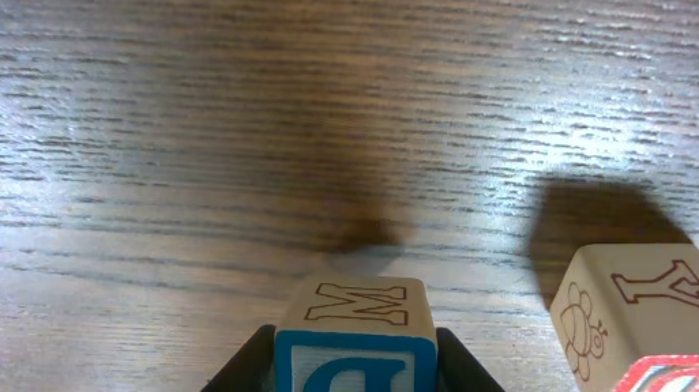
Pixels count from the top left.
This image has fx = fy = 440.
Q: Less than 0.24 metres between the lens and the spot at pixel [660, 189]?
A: yes
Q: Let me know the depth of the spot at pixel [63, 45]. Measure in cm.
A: 7.7 centimetres
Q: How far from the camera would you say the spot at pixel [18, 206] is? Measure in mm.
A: 101 millimetres
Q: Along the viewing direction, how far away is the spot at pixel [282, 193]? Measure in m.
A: 0.099 metres
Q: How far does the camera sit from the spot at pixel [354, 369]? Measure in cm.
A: 8.0 centimetres
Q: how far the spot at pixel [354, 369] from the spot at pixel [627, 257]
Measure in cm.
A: 7.3 centimetres
